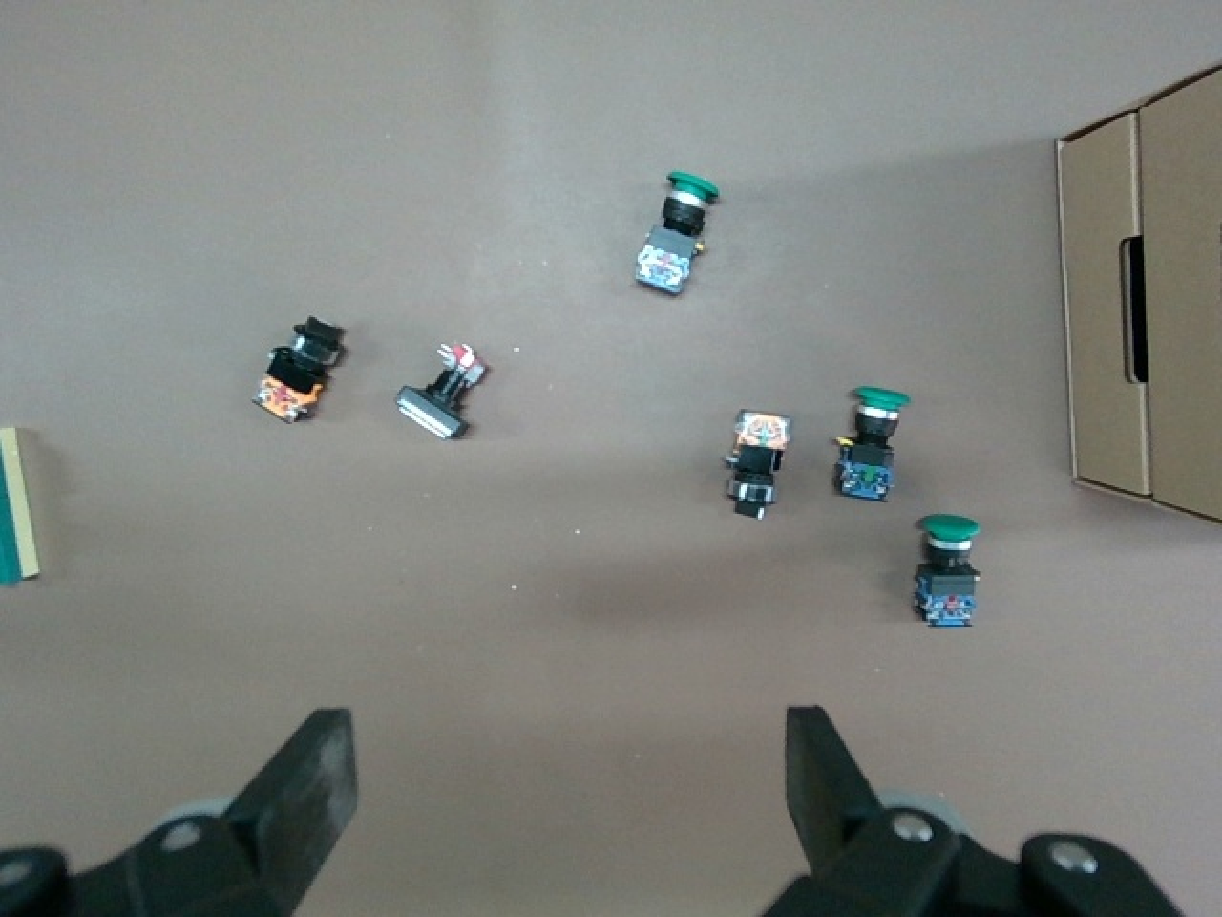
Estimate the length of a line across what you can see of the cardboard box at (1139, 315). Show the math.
True span ~ 23.6 cm
Endpoints: (1139, 104), (1139, 495)
Span in the image = 495 - 104 = 391 px
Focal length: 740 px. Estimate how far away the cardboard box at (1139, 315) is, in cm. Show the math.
Depth = focal length * true span / span in the image = 740 * 23.6 / 391 = 44.7 cm
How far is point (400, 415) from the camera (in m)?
0.56
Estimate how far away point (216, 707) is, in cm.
60.9
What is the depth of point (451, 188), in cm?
53.6
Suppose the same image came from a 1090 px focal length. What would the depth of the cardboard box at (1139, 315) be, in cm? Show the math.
Depth = focal length * true span / span in the image = 1090 * 23.6 / 391 = 65.8 cm
